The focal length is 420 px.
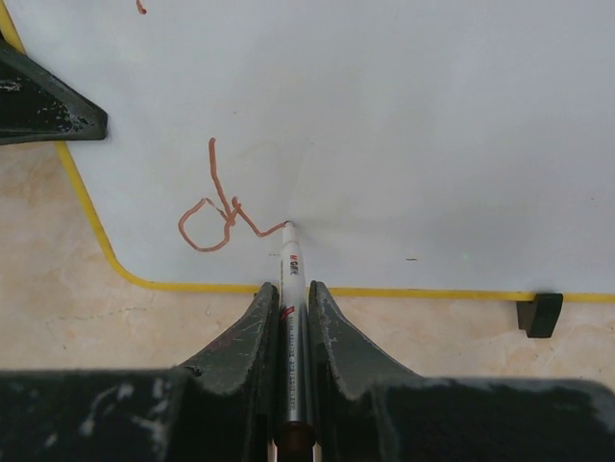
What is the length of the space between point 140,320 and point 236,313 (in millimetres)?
64

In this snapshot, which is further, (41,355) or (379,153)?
(41,355)

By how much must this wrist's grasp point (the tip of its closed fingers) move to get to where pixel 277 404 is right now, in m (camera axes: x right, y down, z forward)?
(-0.003, 0.017, -0.058)

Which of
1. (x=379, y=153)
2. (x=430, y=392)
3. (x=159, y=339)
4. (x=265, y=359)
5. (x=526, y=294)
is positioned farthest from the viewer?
(x=159, y=339)

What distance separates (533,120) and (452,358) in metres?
0.143

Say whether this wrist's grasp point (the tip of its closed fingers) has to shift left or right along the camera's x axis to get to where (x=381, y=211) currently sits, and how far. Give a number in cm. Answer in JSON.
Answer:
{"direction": "right", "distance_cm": 4.1}

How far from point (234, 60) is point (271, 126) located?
0.032 metres

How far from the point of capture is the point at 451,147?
185 millimetres

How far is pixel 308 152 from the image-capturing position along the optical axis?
19.3cm

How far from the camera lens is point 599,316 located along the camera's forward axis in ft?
0.811

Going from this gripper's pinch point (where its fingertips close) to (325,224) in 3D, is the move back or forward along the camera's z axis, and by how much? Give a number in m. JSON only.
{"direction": "forward", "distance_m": 0.070}

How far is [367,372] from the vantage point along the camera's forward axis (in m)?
0.076

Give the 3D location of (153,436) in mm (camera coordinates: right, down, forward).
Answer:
(-12, 15, 31)

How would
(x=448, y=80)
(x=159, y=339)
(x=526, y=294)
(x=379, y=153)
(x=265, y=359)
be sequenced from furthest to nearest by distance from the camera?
(x=159, y=339)
(x=526, y=294)
(x=379, y=153)
(x=448, y=80)
(x=265, y=359)

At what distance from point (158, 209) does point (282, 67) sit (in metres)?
0.101

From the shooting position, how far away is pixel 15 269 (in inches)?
11.34

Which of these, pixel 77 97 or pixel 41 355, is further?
pixel 41 355

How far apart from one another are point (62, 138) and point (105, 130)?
0.019m

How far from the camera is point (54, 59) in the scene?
0.178 m

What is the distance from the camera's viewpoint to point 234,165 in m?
0.201

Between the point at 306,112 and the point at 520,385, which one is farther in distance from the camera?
the point at 306,112

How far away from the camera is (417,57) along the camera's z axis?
0.163 m

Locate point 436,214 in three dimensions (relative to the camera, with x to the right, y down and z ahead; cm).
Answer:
(6.5, -0.8, 20.7)

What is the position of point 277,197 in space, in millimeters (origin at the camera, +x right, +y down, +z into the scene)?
(-15, -17, 209)

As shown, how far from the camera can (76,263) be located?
28.6 centimetres

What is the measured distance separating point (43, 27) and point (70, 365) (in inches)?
7.83

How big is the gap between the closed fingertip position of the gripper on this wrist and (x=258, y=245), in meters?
0.083
